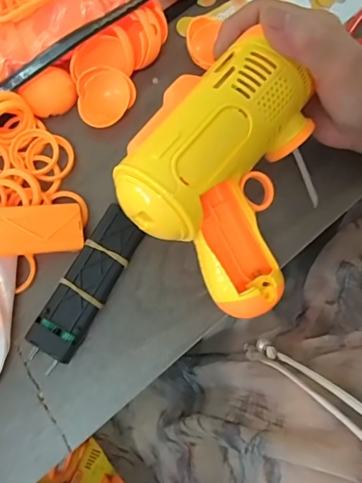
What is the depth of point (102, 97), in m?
0.31
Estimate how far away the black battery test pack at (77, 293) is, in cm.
29.2
